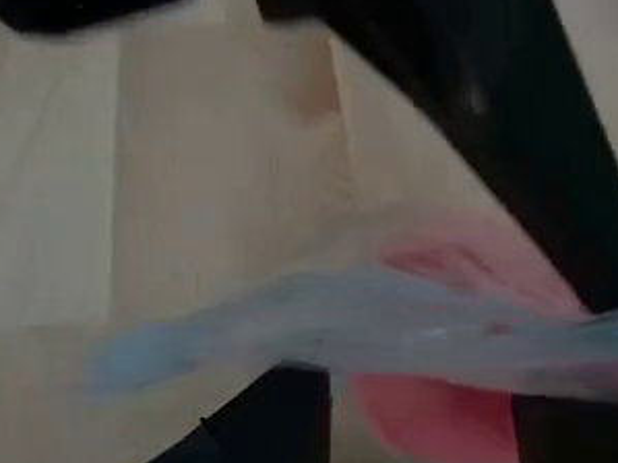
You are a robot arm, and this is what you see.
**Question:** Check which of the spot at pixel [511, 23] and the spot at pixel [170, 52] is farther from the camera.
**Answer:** The spot at pixel [170, 52]

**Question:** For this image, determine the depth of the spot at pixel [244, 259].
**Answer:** About 233 millimetres

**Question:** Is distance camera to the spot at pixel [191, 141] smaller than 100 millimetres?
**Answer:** No

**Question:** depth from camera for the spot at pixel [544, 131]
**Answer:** About 82 millimetres

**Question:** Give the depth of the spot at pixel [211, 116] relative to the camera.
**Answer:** About 265 millimetres

